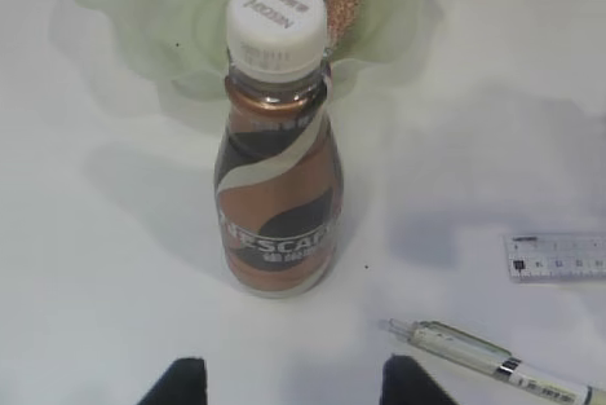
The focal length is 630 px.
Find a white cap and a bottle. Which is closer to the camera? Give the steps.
White cap: at (277, 13), depth ~ 19.6 cm
Bottle: at (277, 166), depth ~ 23.7 cm
Comparison: 19.6 < 23.7
Answer: white cap
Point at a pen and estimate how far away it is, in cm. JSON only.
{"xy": [432, 337], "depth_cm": 31.0}
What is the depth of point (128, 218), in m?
0.353
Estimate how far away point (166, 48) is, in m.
0.407
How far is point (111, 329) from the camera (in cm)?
32.0
